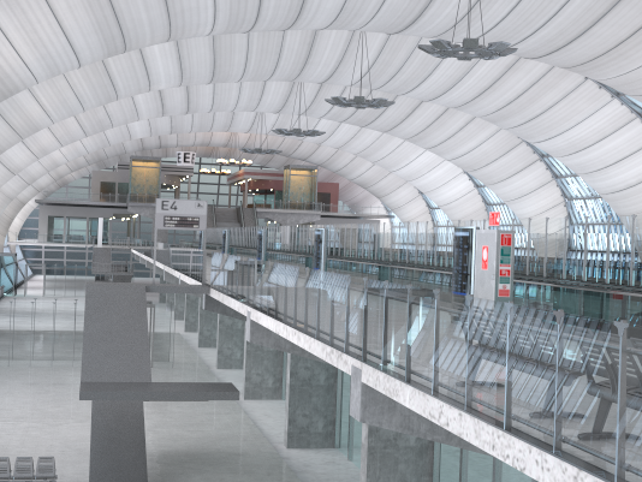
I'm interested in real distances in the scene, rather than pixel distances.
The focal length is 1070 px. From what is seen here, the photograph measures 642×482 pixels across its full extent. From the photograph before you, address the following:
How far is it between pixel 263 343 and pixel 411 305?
1226 centimetres

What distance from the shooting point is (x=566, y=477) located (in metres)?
7.57

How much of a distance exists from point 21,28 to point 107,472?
2232cm

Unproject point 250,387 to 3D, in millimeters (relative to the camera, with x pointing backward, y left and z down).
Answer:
(-43503, 2840, 5954)

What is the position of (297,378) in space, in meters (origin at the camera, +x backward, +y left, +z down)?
(-33.69, 0.73, 4.32)

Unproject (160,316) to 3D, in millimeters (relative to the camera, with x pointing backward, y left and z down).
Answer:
(-52141, 7763, 3672)

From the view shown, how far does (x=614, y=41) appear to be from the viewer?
49.9 m

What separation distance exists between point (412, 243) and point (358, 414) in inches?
776

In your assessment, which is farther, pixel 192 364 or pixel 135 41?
pixel 192 364

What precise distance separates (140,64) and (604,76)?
87.0 feet

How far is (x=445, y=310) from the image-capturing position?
1031 centimetres

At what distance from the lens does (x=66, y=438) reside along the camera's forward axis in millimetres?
33787

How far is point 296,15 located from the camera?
48535 millimetres

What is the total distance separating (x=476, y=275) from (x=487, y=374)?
1031 centimetres

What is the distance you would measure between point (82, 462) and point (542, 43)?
31.6 metres

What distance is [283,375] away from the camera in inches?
1718

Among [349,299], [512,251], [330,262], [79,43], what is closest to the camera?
[349,299]

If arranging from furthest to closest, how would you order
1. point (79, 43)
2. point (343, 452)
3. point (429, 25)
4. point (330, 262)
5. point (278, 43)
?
point (278, 43) → point (429, 25) → point (79, 43) → point (330, 262) → point (343, 452)

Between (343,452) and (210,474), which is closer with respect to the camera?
(210,474)

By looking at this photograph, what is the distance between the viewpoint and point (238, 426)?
3682cm

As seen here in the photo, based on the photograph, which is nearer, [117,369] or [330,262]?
[117,369]

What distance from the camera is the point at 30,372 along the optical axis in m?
49.1

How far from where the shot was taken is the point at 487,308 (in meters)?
9.20
